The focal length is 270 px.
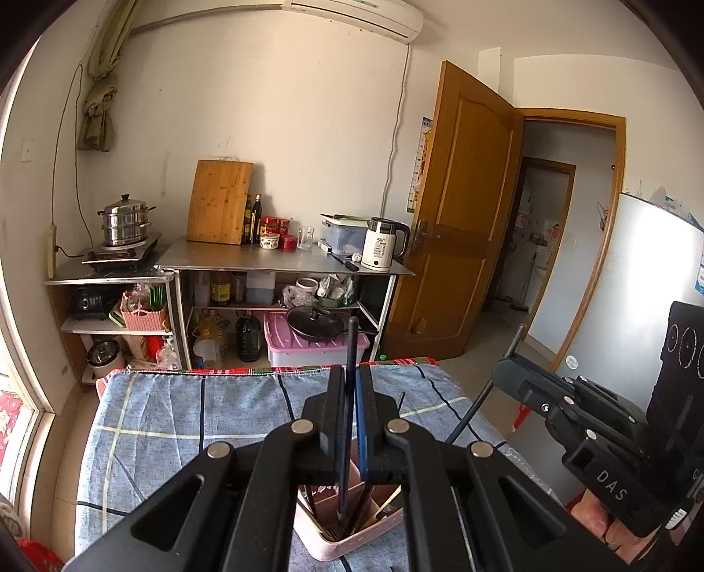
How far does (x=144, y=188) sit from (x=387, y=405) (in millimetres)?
1579

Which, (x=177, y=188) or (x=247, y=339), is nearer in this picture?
(x=177, y=188)

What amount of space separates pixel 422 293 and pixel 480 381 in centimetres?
84.8

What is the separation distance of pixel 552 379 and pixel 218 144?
153.4 centimetres

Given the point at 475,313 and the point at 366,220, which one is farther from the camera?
the point at 475,313

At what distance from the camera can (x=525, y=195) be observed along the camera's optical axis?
2.711m

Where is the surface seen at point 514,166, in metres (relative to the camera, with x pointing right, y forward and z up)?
(1.103, 1.386, 0.906)

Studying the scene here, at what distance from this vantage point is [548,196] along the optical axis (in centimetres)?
243.4

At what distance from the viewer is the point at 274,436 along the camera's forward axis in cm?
7.2

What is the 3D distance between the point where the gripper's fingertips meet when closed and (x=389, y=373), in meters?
0.493

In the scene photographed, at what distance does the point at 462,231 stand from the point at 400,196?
45.3 centimetres

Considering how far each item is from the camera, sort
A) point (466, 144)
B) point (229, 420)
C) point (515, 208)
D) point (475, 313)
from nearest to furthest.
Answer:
point (229, 420) → point (466, 144) → point (475, 313) → point (515, 208)

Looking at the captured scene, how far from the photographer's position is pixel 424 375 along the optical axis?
611mm

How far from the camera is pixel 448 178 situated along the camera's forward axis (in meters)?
1.274

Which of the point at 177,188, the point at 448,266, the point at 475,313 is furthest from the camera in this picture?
the point at 475,313

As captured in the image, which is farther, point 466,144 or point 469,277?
point 469,277

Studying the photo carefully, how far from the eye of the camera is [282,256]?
1.244 metres

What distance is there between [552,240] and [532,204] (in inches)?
25.04

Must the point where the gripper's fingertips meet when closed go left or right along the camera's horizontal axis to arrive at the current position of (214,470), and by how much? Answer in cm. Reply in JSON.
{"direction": "left", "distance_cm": 3.5}

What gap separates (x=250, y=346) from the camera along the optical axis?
1491 millimetres

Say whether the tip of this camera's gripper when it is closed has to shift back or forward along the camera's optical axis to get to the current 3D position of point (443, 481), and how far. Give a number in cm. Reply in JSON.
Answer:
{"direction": "back", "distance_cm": 7.6}

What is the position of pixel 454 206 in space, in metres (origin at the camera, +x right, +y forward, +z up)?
(0.593, 1.366, 0.538)

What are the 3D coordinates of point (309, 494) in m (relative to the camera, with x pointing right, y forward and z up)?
(-0.033, 0.190, -0.165)

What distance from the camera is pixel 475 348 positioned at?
2192 mm

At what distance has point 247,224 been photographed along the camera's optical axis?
1316 mm

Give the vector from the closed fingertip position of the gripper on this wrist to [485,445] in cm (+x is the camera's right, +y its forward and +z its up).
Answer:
(4.1, -6.6, -0.7)

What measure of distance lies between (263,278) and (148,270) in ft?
2.046
